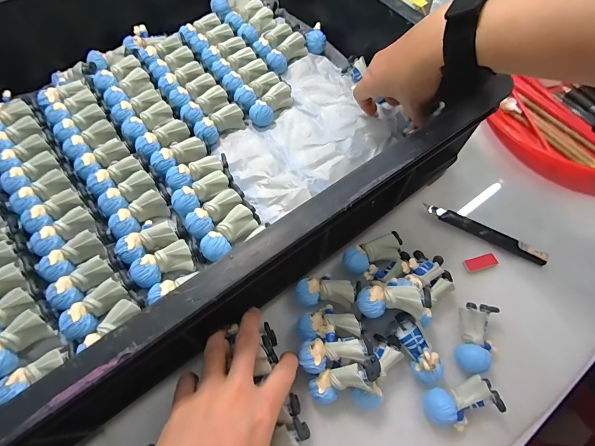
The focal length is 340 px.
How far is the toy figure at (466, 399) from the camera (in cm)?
29.0
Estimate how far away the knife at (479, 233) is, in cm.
36.8
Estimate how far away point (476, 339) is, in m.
0.30
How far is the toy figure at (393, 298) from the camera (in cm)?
29.2
